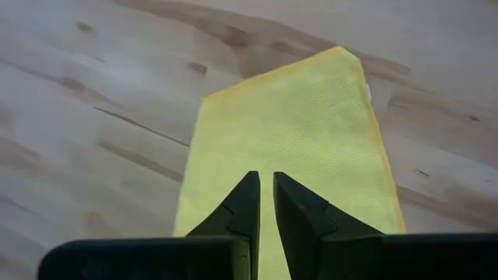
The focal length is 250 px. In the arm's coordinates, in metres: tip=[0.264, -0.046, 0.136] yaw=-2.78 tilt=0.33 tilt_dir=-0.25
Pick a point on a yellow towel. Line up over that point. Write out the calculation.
Yellow towel: pixel (289, 123)
Going straight down, the gripper lands at: (298, 133)
Offset right in the picture ≈ -0.008 m
Offset up in the picture ≈ 0.010 m
Picture right, in the arm's axes = (cos(yaw), sin(yaw)) = (cos(-2.78), sin(-2.78)) = (-0.935, -0.354)
Picture up, in the arm's axes = (-sin(yaw), cos(yaw)) = (0.354, -0.935)
Move = offset right * picture right + offset up * picture up = -0.008 * (-0.935, -0.354) + 0.010 * (0.354, -0.935) = (0.011, -0.007) m
Target = tip + move = (0.264, -0.046) + (0.011, -0.007) = (0.275, -0.053) m
Length of the move = sqrt(0.011^2 + (-0.007)^2) = 0.013 m
Lined up before the move (within 0.02 m)? 0.013 < 0.02, so yes
